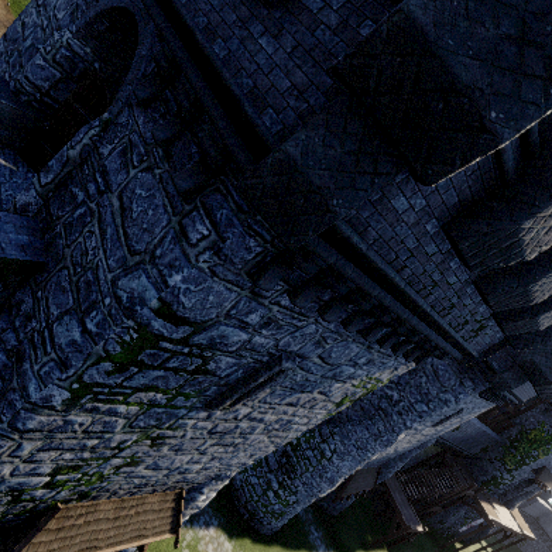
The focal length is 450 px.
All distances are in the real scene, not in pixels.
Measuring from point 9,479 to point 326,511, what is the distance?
27536 mm

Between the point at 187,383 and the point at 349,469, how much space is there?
18.4 metres

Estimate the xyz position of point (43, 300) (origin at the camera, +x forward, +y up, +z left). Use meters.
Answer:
(6.36, -0.35, 3.43)

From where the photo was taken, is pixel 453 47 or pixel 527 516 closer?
pixel 453 47

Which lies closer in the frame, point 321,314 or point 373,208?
point 373,208

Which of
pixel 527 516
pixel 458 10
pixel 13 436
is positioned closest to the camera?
pixel 458 10

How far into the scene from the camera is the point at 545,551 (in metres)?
72.7

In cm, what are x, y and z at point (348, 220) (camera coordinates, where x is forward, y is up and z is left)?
(470, 58, -72)

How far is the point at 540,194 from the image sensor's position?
5250mm

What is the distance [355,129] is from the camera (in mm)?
4043

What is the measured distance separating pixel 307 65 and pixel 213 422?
25.1ft

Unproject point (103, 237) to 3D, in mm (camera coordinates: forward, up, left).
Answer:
(6065, 537, 2409)

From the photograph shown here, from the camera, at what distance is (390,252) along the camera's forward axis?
18.6ft

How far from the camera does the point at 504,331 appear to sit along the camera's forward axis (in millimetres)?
10427

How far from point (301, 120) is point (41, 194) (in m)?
4.91

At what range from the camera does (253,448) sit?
42.8ft

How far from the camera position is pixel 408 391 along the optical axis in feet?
75.3

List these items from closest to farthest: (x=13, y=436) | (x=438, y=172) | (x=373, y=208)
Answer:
(x=438, y=172) < (x=373, y=208) < (x=13, y=436)

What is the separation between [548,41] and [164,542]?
21.1 meters

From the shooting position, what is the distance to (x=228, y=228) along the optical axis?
5.10 m

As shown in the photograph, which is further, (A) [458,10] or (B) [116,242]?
(B) [116,242]

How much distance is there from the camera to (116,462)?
9.21 meters

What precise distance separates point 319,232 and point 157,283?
2142 millimetres
